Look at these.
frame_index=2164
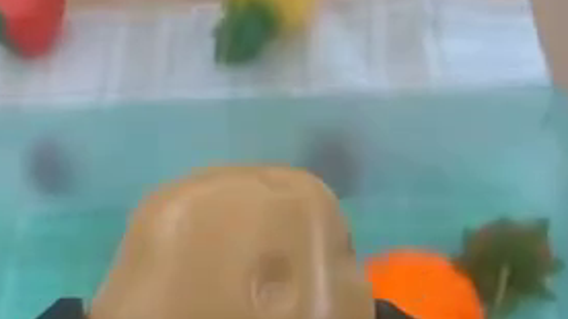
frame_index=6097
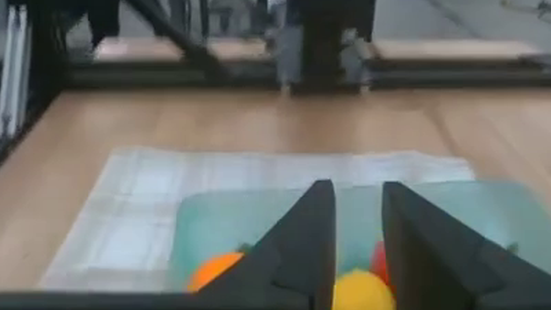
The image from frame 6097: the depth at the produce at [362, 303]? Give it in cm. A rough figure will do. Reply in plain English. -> The depth of the produce at [362, 303] is 28 cm.
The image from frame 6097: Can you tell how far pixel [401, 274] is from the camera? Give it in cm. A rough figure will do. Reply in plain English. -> Seen from the camera, pixel [401, 274] lies at a depth of 9 cm.
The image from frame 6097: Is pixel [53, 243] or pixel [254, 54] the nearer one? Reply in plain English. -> Between pixel [53, 243] and pixel [254, 54], the one closer to the camera is pixel [53, 243].
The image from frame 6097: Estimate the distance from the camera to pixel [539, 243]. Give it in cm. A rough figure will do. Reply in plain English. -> The distance from the camera to pixel [539, 243] comes out to 30 cm.
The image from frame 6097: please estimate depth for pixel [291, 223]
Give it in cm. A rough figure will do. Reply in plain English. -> Along the camera's viewing axis, pixel [291, 223] is 8 cm out.
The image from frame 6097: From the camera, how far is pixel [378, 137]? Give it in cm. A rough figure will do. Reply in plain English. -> Relative to the camera, pixel [378, 137] sits at a depth of 50 cm.
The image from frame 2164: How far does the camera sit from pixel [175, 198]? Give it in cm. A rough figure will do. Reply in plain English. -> Relative to the camera, pixel [175, 198] sits at a depth of 10 cm.
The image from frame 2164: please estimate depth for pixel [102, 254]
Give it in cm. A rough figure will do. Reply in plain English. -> The range from the camera to pixel [102, 254] is 30 cm.
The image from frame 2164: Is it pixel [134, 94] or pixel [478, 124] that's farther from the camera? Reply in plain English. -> Out of pixel [134, 94] and pixel [478, 124], the one further from the camera is pixel [134, 94].
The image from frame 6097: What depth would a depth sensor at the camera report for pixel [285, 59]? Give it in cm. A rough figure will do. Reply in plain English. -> The camera is separated from pixel [285, 59] by 62 cm.
